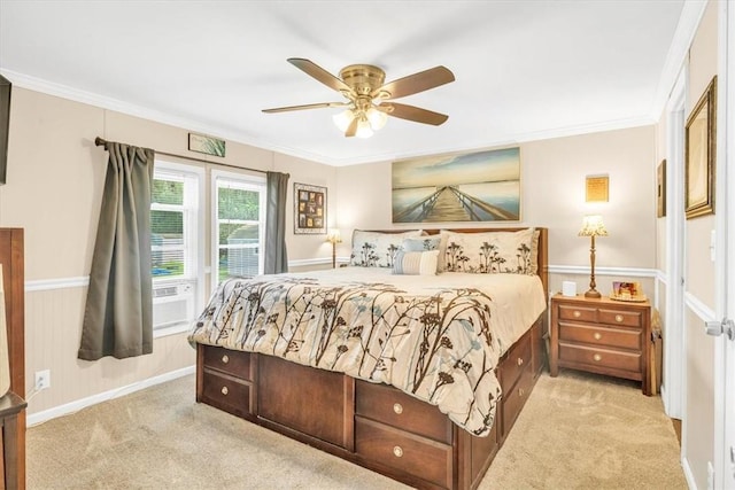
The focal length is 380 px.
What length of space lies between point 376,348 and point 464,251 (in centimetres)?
209

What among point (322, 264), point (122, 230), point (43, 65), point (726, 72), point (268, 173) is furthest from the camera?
point (322, 264)

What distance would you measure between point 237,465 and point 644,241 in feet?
12.6

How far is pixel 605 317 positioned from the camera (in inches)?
128

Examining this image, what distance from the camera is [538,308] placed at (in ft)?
10.9

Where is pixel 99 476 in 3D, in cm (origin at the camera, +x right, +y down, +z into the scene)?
(-144, 124, 204)

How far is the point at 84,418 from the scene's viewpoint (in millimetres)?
2711

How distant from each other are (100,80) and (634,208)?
15.1 ft

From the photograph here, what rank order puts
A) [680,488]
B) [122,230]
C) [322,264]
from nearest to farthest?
[680,488] → [122,230] → [322,264]

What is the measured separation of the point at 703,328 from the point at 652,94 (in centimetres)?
219

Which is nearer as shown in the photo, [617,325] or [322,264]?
[617,325]

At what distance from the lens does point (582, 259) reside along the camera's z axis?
3830 millimetres

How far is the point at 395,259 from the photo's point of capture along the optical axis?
146 inches

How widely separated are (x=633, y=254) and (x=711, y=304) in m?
2.35

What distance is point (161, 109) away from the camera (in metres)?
3.33

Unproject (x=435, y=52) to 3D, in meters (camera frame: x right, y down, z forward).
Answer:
(0.42, -1.18, 2.32)

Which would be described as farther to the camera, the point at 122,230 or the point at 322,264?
the point at 322,264

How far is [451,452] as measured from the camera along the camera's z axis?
6.02 ft

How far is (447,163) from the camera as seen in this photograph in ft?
14.9

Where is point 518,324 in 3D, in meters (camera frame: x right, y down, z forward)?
(1.03, 0.54, 2.60)

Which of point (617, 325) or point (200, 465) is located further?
point (617, 325)

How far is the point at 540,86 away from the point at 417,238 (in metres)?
1.75

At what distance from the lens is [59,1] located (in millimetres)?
1841
